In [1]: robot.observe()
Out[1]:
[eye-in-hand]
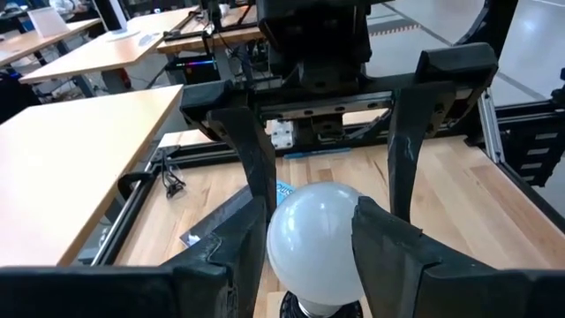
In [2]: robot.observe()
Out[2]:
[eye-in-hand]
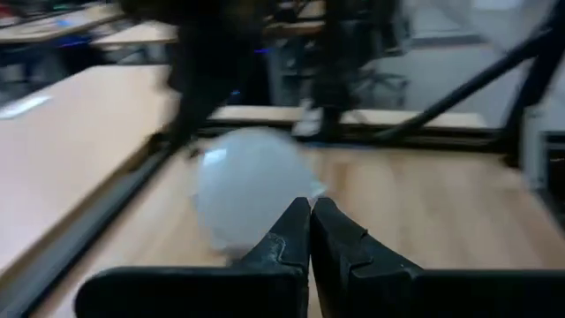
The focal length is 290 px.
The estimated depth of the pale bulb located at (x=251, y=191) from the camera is 5.2 inches.
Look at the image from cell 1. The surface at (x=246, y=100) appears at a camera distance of 7.2 inches.
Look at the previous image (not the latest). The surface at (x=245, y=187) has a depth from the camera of 23.5 inches.
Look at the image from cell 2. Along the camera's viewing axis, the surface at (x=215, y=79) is 7.6 inches out.
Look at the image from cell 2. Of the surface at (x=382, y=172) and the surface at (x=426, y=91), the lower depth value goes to the surface at (x=382, y=172).
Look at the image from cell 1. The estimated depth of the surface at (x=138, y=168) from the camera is 31.6 inches.
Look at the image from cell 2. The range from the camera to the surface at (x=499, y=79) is 21.3 inches.
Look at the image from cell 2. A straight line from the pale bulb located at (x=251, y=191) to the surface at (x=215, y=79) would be 3.9 inches long.
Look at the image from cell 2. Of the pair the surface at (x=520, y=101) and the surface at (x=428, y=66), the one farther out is the surface at (x=428, y=66).
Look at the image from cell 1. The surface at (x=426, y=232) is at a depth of 17.7 inches.
